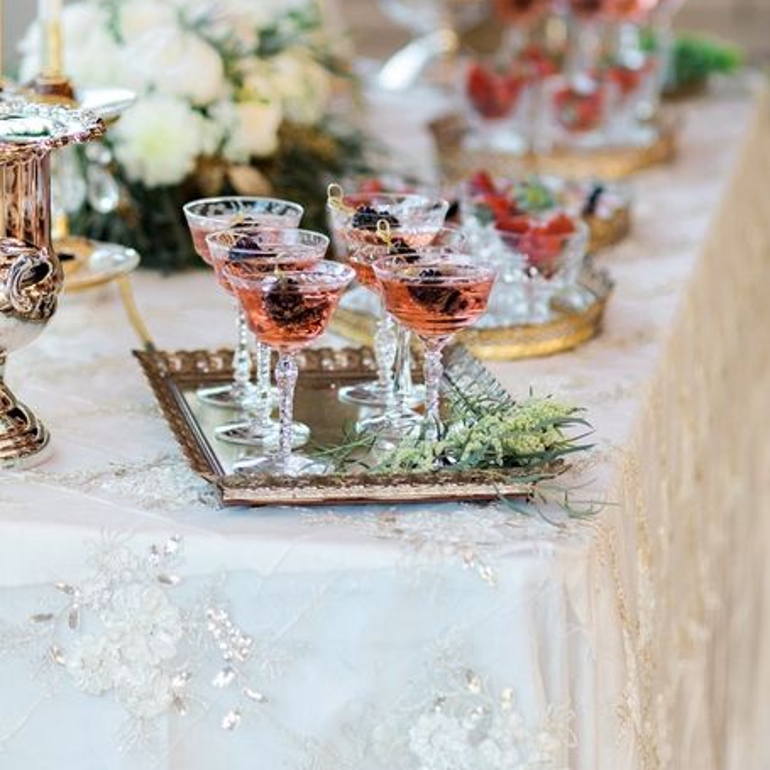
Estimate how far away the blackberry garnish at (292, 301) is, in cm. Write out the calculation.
Endpoints: (264, 301), (321, 301)
Actual size ≈ 4.1 cm
Size in pixels = 321 - 264 = 57 px
Focal length ≈ 3380 px
Distance = focal length * actual size / size in pixels = 3380 * 4.1 / 57 = 243.1 cm
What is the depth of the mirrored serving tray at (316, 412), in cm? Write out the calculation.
Endpoints: (134, 351), (531, 496)
Actual size ≈ 32.0 cm
Size in pixels = sqrt((531 - 134)^2 + (496 - 351)^2) = 423 px
Distance = focal length * actual size / size in pixels = 3380 * 32.0 / 423 = 255.7 cm
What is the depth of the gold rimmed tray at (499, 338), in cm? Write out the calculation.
Endpoints: (336, 329), (608, 299)
Actual size ≈ 22.9 cm
Size in pixels = sqrt((608 - 336)^2 + (329 - 299)^2) = 274 px
Distance = focal length * actual size / size in pixels = 3380 * 22.9 / 274 = 282.5 cm
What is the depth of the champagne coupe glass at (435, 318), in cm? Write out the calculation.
Endpoints: (386, 255), (438, 438)
Actual size ≈ 13.7 cm
Size in pixels = sqrt((438 - 386)^2 + (438 - 255)^2) = 190 px
Distance = focal length * actual size / size in pixels = 3380 * 13.7 / 190 = 243.7 cm
